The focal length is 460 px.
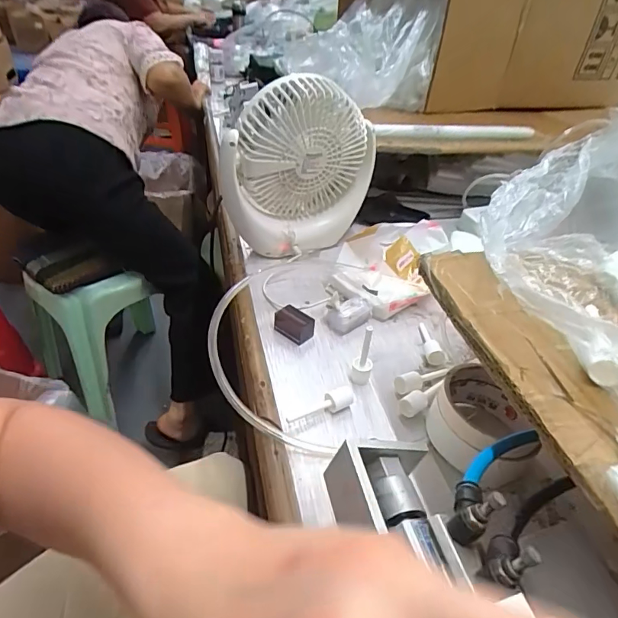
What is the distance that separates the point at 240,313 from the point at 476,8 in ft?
2.00

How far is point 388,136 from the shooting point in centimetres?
65.0

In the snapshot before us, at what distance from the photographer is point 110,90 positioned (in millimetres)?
977

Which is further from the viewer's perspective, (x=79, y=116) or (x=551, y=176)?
(x=79, y=116)

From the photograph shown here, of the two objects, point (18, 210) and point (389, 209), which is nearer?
point (389, 209)

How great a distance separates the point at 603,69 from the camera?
85.3 cm

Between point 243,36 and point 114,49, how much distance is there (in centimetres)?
77.9

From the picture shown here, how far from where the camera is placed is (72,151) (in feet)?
3.05

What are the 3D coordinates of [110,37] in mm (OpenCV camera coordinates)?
(-448, -612, 1030)

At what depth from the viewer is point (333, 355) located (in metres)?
0.48

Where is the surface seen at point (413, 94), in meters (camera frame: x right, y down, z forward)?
(0.176, -0.362, 0.772)

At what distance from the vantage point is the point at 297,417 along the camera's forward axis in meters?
0.40

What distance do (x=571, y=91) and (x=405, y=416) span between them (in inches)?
31.53

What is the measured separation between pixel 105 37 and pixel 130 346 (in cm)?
91.1

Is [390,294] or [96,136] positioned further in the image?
[96,136]

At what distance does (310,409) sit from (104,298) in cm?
77.5

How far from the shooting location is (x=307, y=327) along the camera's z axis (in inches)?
18.79

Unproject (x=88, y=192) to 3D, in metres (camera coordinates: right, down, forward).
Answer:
(-0.488, -0.257, 1.007)

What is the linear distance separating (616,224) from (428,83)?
1.318ft

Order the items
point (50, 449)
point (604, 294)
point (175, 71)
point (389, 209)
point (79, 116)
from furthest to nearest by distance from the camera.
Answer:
point (175, 71) → point (79, 116) → point (389, 209) → point (604, 294) → point (50, 449)

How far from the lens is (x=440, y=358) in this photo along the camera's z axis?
18.24 inches

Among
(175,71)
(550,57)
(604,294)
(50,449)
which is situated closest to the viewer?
(50,449)

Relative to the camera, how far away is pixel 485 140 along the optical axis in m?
0.68
